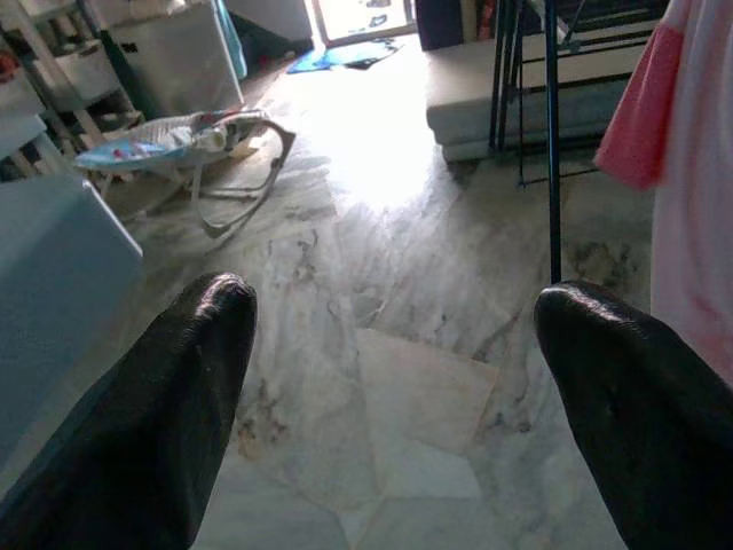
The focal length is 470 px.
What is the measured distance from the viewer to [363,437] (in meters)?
0.827

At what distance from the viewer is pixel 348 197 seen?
1.409 m

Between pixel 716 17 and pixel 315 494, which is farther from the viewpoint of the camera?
pixel 315 494

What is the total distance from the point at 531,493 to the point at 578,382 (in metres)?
0.726

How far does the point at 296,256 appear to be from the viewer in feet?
4.075

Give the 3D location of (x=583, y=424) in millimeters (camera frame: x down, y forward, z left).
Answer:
(27, 82, -39)

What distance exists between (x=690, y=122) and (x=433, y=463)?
61.3 centimetres

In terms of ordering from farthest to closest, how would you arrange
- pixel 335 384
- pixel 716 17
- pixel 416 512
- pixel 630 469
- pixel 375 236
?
1. pixel 375 236
2. pixel 335 384
3. pixel 416 512
4. pixel 716 17
5. pixel 630 469

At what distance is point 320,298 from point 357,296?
0.092 metres

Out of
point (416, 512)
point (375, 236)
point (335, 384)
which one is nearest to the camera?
point (416, 512)

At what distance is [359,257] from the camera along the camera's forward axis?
118.8 centimetres

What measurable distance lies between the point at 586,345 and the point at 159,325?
0.073 metres

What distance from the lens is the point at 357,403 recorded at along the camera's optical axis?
875 millimetres

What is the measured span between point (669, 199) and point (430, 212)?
2.857 ft

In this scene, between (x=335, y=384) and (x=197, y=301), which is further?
(x=335, y=384)

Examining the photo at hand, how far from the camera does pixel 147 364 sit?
0.207 ft

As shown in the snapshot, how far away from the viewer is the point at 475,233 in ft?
3.851

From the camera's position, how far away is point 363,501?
746 mm

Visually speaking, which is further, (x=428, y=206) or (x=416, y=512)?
(x=428, y=206)

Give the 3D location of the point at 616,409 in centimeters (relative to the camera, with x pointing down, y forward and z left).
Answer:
(2.1, 7.2, -3.9)

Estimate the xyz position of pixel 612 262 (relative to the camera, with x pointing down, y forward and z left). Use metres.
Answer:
(-0.028, 1.004, -0.532)

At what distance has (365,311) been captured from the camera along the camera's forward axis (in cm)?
104.6

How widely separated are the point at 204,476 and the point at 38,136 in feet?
5.195
